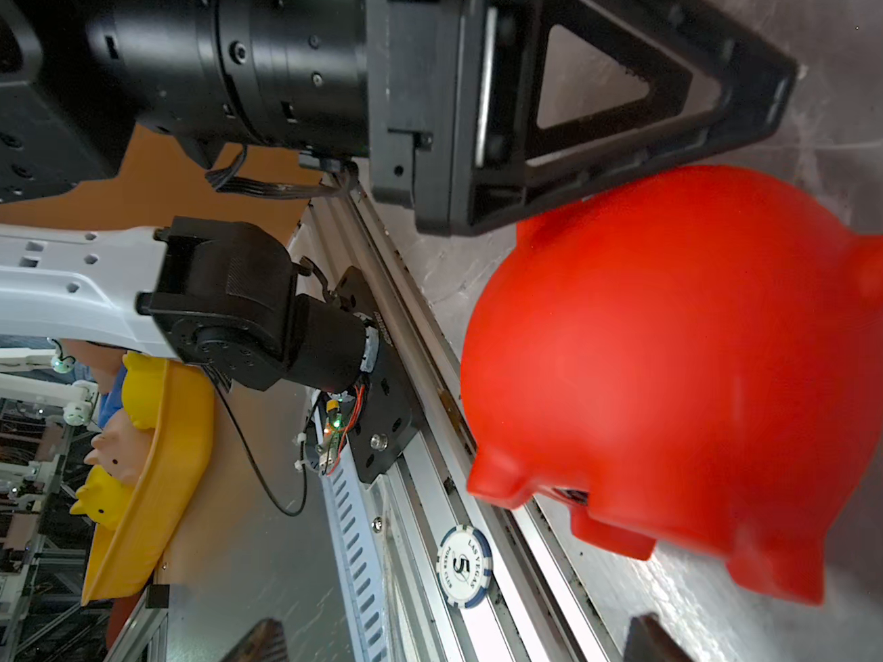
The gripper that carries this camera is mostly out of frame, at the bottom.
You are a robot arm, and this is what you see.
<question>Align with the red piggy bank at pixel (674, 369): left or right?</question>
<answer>right</answer>
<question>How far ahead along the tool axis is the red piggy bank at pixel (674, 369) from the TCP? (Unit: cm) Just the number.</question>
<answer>2.7</answer>
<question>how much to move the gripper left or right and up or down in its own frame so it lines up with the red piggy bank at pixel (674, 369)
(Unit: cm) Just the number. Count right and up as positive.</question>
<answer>[4.6, 4.7]</answer>
